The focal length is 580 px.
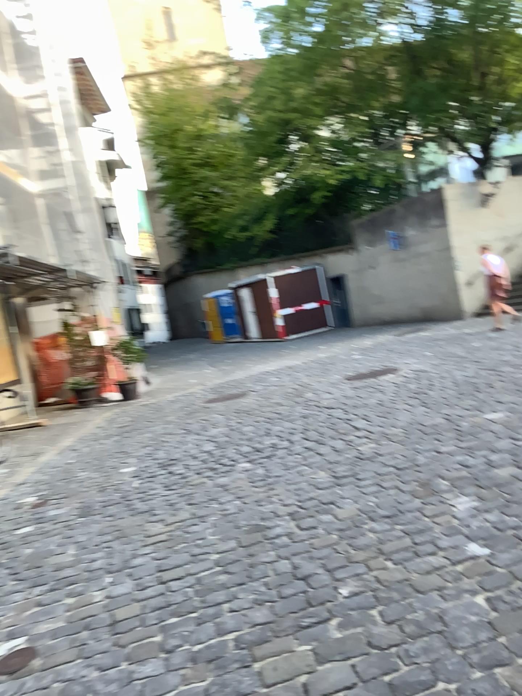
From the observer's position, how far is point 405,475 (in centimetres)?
361

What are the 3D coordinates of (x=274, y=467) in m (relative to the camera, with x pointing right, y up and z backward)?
(0.11, -0.97, -4.38)

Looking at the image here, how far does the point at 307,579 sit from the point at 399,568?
1.36 ft

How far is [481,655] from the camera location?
188 centimetres

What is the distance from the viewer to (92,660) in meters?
2.39

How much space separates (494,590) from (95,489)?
3485 mm

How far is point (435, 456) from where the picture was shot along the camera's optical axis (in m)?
3.83

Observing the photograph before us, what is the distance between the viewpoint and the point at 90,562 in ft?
11.0

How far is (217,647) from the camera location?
7.41 feet

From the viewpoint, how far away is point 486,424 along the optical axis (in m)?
4.24

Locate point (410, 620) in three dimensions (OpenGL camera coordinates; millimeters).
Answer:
(562, -1041, -2150)

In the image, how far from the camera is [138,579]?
3010 mm

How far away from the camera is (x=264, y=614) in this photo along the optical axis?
2.41 m

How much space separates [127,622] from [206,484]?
5.73ft

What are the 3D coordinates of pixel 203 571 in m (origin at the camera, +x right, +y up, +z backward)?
(-0.28, -1.17, -2.94)
